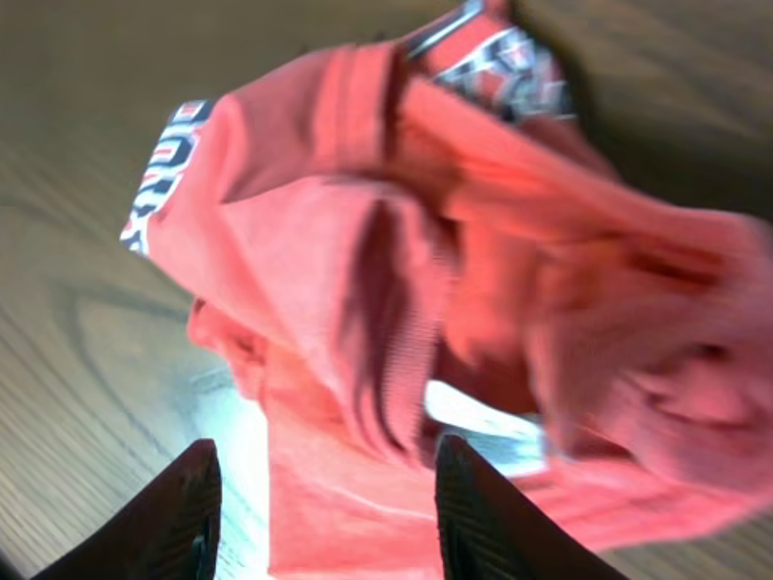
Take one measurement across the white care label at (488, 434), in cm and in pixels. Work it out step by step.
Physical size ≈ 4.0 cm
Opposite edges: (426, 407), (547, 460)
Size in the image = √((547 - 426)² + (460 - 407)²) = 132 px
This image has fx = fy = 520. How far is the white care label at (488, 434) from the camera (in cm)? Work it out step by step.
Depth = focal length · physical size / size in the image = 520 · 4.0 / 132 = 15.8 cm
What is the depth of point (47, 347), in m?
0.309
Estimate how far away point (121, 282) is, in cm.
29.2
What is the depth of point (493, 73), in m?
0.199
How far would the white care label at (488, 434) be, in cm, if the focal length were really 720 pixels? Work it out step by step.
Depth = focal length · physical size / size in the image = 720 · 4.0 / 132 = 21.8 cm
